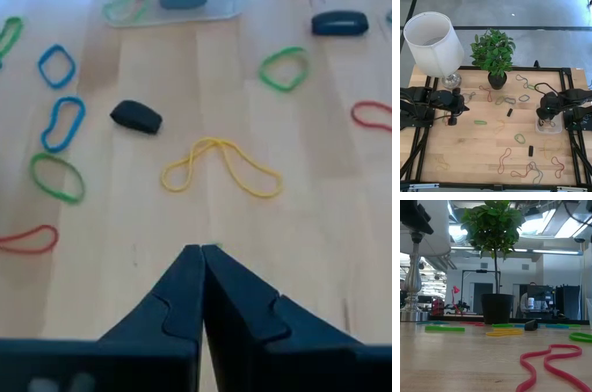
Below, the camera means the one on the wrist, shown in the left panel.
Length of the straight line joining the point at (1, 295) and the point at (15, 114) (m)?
0.207
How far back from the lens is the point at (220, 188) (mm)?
352
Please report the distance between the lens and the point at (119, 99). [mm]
410
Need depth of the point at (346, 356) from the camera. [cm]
3.7
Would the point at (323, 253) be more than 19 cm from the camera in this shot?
Yes
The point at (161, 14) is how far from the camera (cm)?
47.5
